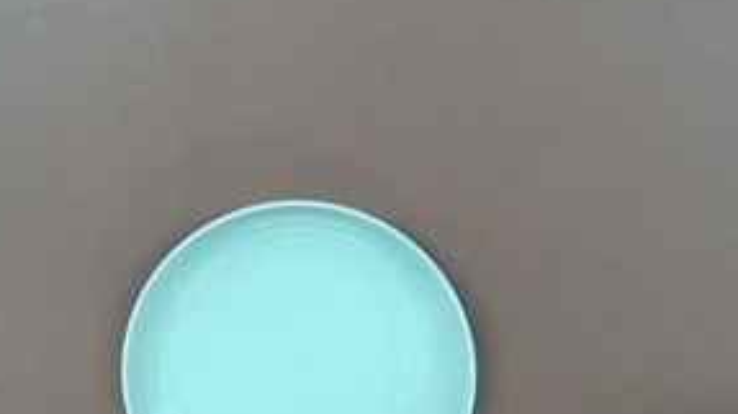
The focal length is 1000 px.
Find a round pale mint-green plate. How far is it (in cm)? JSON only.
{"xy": [297, 348], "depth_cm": 57.3}
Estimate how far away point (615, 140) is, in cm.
55.6
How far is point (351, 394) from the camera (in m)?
0.577
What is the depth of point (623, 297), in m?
0.569
